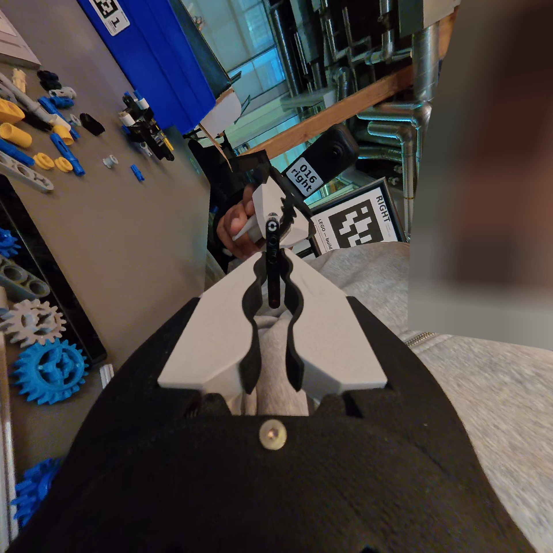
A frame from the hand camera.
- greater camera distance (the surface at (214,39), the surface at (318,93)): surface at (214,39)
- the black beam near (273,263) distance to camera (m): 0.13
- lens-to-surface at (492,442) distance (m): 0.16
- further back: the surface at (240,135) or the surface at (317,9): surface at (240,135)
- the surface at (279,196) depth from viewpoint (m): 0.21
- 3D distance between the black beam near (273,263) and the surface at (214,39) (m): 6.84
